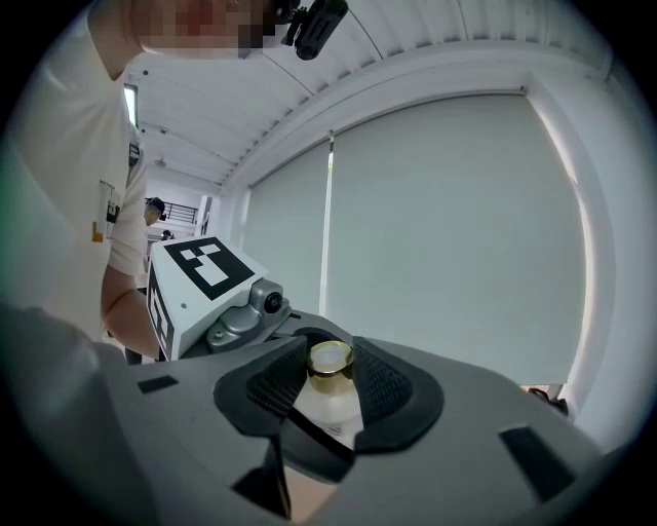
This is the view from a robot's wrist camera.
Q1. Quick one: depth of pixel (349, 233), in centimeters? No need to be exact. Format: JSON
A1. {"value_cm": 111}

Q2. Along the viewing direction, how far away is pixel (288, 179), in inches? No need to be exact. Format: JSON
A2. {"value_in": 65}

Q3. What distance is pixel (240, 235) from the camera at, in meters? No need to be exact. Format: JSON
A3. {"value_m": 2.36}

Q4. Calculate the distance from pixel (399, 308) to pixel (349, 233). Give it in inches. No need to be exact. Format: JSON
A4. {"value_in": 24}

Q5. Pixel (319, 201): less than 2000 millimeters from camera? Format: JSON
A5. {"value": true}

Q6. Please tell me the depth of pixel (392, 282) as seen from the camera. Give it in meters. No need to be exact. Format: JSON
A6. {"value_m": 0.89}

